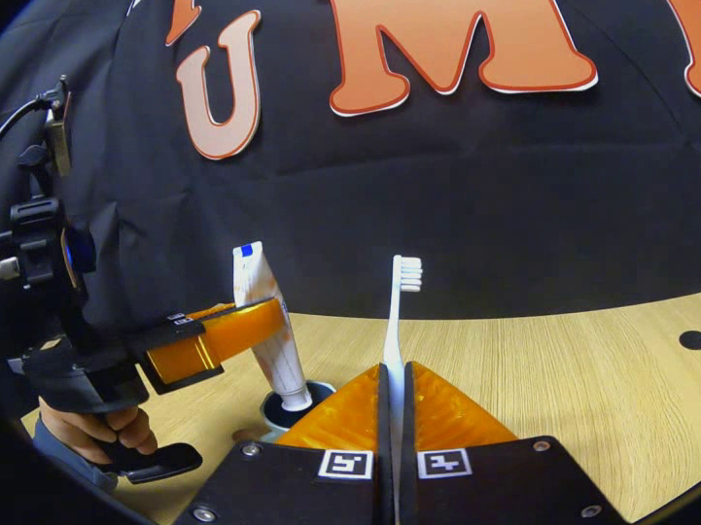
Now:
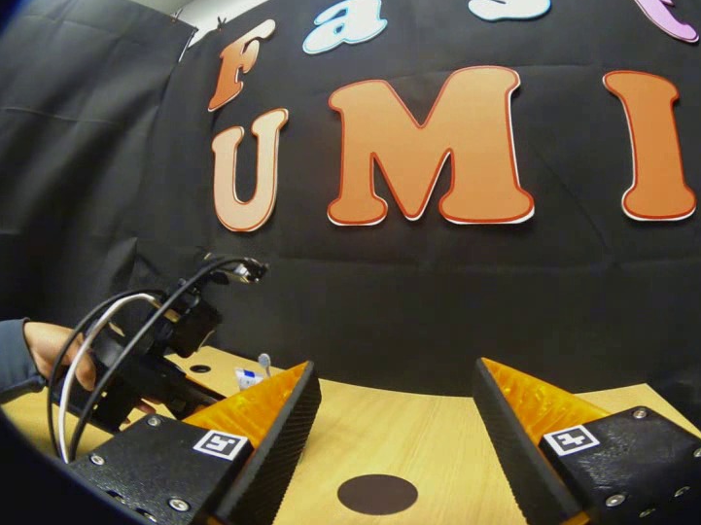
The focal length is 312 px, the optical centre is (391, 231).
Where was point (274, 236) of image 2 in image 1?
[267, 152]
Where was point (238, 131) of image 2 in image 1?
[203, 51]
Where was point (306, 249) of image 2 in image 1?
[310, 157]
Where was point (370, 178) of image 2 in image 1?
[381, 54]
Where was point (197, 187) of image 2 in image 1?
[169, 126]
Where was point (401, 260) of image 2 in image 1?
[438, 149]
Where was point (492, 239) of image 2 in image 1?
[550, 113]
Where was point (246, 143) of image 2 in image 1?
[214, 59]
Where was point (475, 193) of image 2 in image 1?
[524, 57]
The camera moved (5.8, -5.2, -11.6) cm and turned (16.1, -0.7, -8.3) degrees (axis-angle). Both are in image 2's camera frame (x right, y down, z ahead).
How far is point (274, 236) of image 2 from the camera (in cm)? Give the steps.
Match in image 1: (267, 152)
Lens distortion: too large to triangulate
Estimated depth ≈ 63.0 cm
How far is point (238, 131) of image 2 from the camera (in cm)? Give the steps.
Match in image 1: (203, 51)
Lens distortion: too large to triangulate
Estimated depth ≈ 68.7 cm
